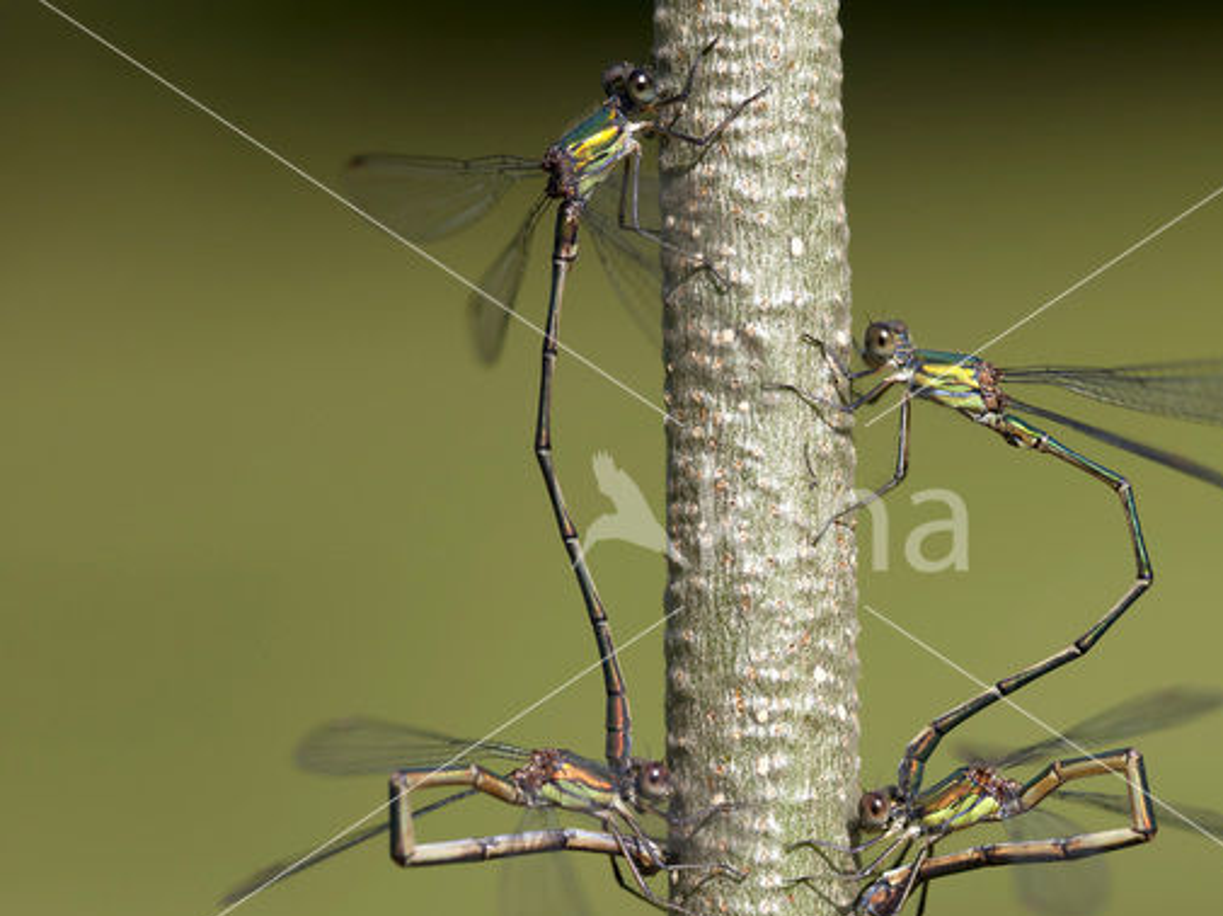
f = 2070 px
**Question:** At what distance from the camera does the green damselfly at <572, 202> appear, in cm?
**Answer:** 12.2 centimetres

**Question:** Give the depth of the spot at <831, 238> relative to the camera. I need it in cm.
**Answer:** 10.9 centimetres

**Question:** How far does the spot at <708, 539> lie from the point of view of this shot, in cm?
**Answer:** 10.8 centimetres

**Question:** distance from camera to the spot at <686, 616>, in cm?
**Answer:** 10.9 centimetres

**Question:** what is distance of the spot at <795, 27> to the camera
I need it in cm.
**Answer:** 10.8 centimetres

